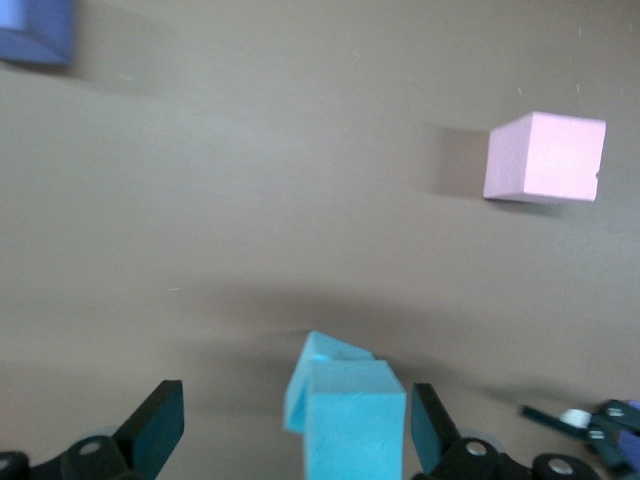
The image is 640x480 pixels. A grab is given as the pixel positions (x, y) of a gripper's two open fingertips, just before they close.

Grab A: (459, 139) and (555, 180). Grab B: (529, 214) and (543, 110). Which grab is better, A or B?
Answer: B

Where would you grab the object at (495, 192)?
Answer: [[537, 217], [539, 107]]

